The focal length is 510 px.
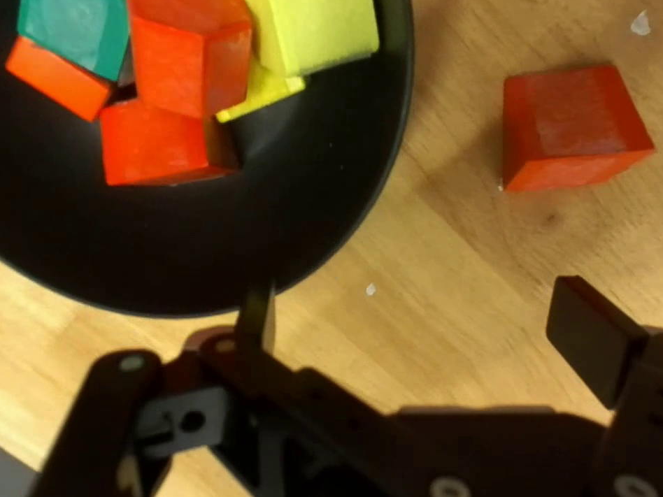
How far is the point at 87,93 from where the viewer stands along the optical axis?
7.19 inches

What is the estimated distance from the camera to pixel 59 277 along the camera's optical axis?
7.01 inches

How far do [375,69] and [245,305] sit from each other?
0.289 ft

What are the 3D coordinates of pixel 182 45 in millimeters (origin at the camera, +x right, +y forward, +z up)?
(-43, 147, 58)

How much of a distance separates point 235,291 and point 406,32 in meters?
0.102

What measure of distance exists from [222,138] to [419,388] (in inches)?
6.32

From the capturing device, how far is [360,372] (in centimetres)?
26.7

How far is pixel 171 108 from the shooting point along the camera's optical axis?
0.530 feet

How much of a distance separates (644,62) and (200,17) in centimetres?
16.0

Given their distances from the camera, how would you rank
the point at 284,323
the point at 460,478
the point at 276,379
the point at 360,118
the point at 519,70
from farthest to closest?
the point at 284,323
the point at 519,70
the point at 360,118
the point at 276,379
the point at 460,478

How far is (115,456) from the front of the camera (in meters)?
0.081

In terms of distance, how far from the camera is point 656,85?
0.195 metres

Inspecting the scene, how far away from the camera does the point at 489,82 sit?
7.90 inches

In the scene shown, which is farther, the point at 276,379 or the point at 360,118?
the point at 360,118

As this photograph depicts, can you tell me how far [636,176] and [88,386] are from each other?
21.1 centimetres

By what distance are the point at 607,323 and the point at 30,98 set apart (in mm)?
216

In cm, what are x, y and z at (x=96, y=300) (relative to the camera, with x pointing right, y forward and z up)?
(-8.1, 17.7, -1.8)

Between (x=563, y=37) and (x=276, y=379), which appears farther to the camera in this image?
(x=563, y=37)

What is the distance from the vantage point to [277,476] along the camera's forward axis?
0.098m

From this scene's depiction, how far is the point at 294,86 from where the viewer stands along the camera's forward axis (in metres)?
0.185

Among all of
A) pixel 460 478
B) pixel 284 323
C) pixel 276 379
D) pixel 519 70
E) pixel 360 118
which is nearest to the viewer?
pixel 460 478

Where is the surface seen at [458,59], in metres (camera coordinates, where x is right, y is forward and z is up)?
(0.049, 0.198, 0.073)

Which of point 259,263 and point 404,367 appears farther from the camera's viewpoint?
point 404,367
